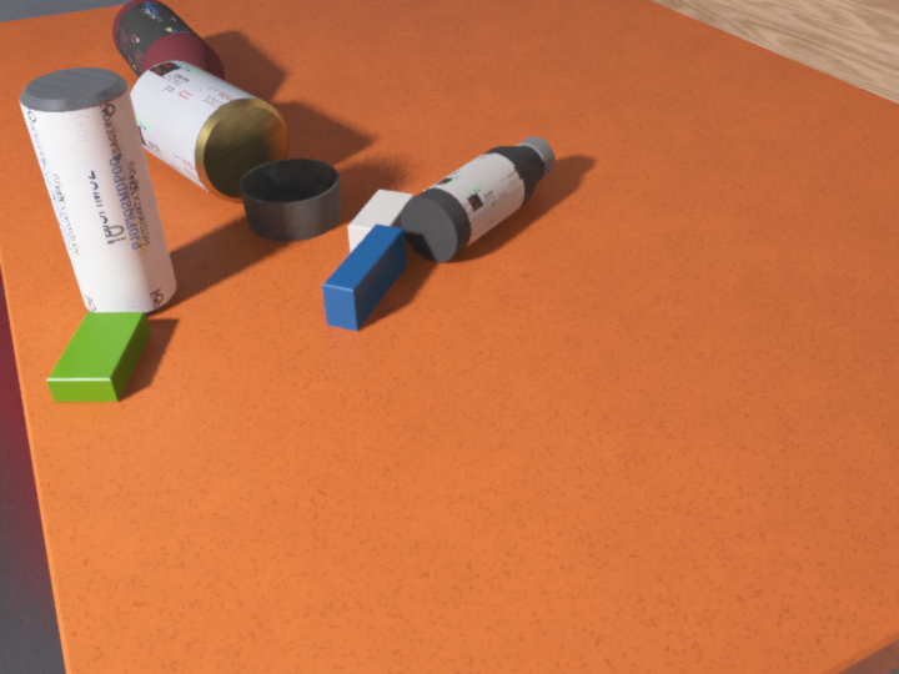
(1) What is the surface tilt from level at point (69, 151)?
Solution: 90°
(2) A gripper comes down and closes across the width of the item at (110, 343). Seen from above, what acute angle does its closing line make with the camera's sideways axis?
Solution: 1°
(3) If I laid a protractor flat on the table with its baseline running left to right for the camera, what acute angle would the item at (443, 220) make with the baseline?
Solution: 54°
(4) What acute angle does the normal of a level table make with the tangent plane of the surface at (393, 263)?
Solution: 0°
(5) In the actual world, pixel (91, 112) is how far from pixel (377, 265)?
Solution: 17 cm
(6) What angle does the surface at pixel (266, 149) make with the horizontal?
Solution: 90°
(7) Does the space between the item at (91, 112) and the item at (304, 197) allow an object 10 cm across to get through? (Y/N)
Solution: N
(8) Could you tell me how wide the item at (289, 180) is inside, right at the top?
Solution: 6 cm
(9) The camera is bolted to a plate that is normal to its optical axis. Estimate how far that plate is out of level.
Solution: 53°
